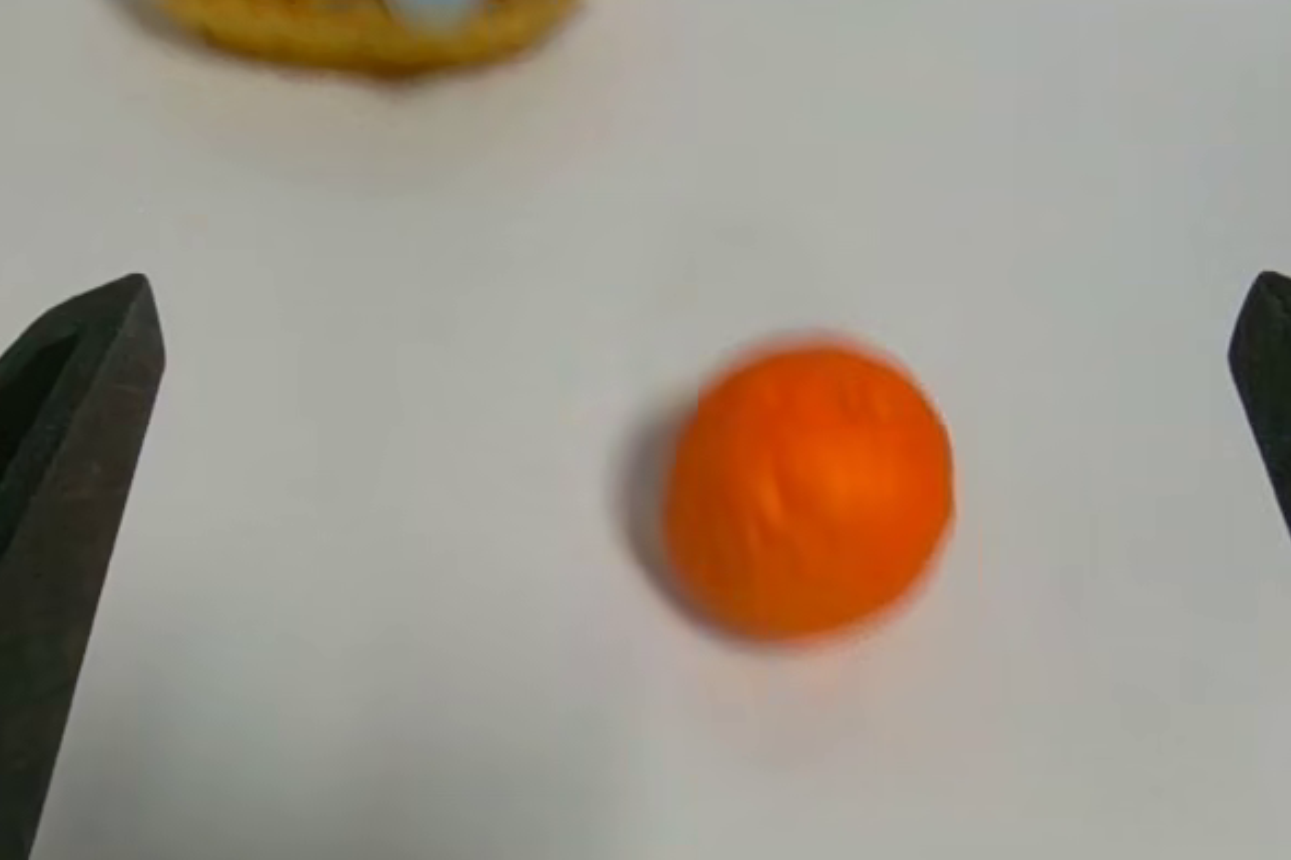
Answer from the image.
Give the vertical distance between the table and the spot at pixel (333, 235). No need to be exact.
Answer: 0 millimeters
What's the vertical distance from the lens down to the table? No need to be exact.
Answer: 345 millimeters
